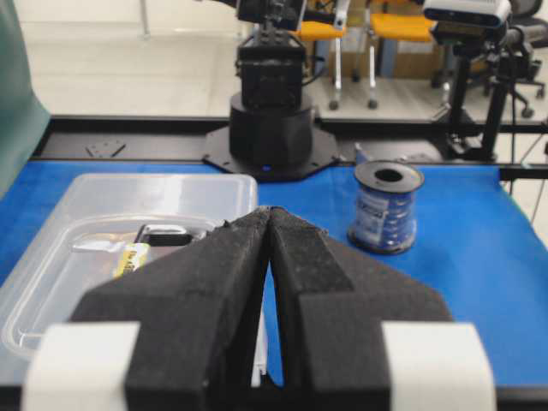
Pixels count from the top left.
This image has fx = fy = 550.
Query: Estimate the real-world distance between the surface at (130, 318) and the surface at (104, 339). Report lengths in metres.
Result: 0.004 meters
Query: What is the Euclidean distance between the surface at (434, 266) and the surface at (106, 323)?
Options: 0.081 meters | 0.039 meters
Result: 0.081 meters
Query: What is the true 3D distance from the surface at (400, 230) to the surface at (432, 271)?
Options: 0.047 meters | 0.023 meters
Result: 0.023 meters
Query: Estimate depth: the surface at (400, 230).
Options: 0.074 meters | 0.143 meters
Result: 0.143 meters
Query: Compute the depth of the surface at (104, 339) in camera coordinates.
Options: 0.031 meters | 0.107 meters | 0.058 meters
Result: 0.058 meters
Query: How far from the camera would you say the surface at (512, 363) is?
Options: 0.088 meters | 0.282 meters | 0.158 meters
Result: 0.088 meters
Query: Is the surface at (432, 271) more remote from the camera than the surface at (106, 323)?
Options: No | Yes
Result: Yes
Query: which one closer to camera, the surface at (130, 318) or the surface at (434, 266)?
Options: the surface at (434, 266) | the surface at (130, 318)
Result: the surface at (130, 318)
